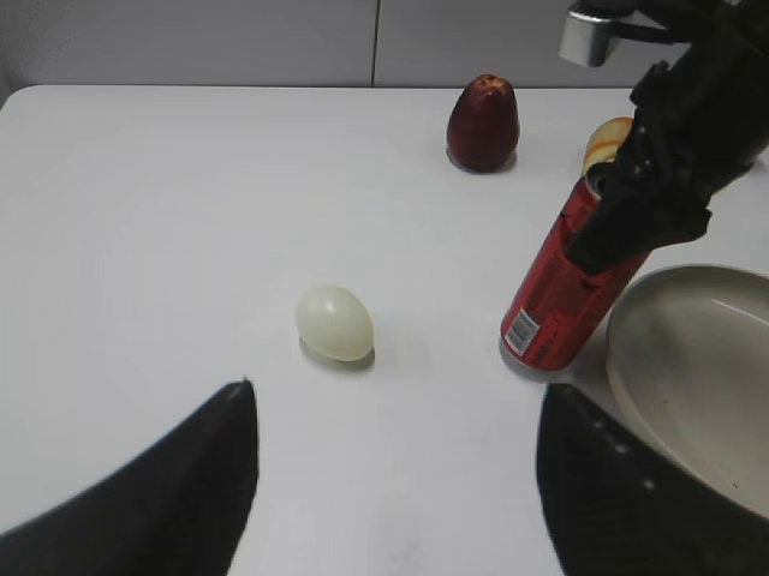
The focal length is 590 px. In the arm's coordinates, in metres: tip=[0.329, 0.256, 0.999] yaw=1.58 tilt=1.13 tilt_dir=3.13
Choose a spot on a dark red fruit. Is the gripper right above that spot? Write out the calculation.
Dark red fruit: at (483, 123)
Spot straight below the gripper: below the image
Error right in the image ≈ 0.087 m
Error up in the image ≈ 0.391 m
Image right, in the arm's axes = (cos(yaw), sin(yaw)) = (cos(1.58), sin(1.58)) = (-0.009, 1.000)
Image up, in the arm's axes = (-sin(yaw), cos(yaw)) = (-1.000, -0.009)
Move = error right × image right + error up × image up = 0.087 × (-0.009, 1.000) + 0.391 × (-1.000, -0.009) = (-0.392, 0.083) m
Goal = tip + move = (0.329, 0.256) + (-0.392, 0.083) = (-0.063, 0.339) m
Length of the move = √((-0.392)² + 0.083²) = 0.401 m
Lined up (within 0.02 m)? 0.401 ≥ 0.02, so no
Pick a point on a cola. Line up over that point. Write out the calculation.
Cola: at (558, 288)
Spot straight below the gripper: below the image
Error right in the image ≈ 0.101 m
Error up in the image ≈ 0.169 m
Image right, in the arm's axes = (cos(yaw), sin(yaw)) = (cos(1.58), sin(1.58)) = (-0.009, 1.000)
Image up, in the arm's axes = (-sin(yaw), cos(yaw)) = (-1.000, -0.009)
Move = error right × image right + error up × image up = 0.101 × (-0.009, 1.000) + 0.169 × (-1.000, -0.009) = (-0.170, 0.099) m
Goal = tip + move = (0.329, 0.256) + (-0.170, 0.099) = (0.159, 0.355) m
Length of the move = √((-0.170)² + 0.099²) = 0.197 m
Lined up to begin with (within 0.02 m)? 0.197 ≥ 0.02, so no
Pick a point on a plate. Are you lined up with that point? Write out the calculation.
Plate: at (697, 360)
Spot straight below the gripper: below the image
Error right in the image ≈ 0.215 m
Error up in the image ≈ 0.176 m
Image right, in the arm's axes = (cos(yaw), sin(yaw)) = (cos(1.58), sin(1.58)) = (-0.009, 1.000)
Image up, in the arm's axes = (-sin(yaw), cos(yaw)) = (-1.000, -0.009)
Move = error right × image right + error up × image up = 0.215 × (-0.009, 1.000) + 0.176 × (-1.000, -0.009) = (-0.178, 0.213) m
Goal = tip + move = (0.329, 0.256) + (-0.178, 0.213) = (0.151, 0.469) m
Length of the move = √((-0.178)² + 0.213²) = 0.278 m
Lined up (within 0.02 m)? 0.278 ≥ 0.02, so no
